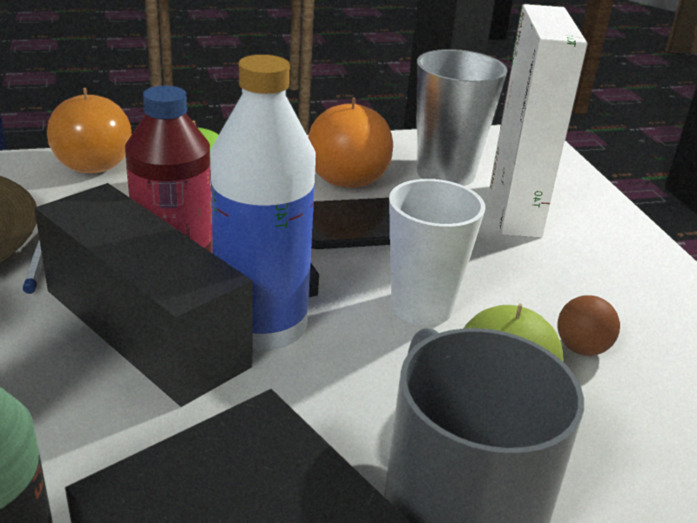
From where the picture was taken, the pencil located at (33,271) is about 0.616 meters away.
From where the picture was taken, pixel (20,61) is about 2.592 meters away.
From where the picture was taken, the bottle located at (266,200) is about 0.506 meters away.
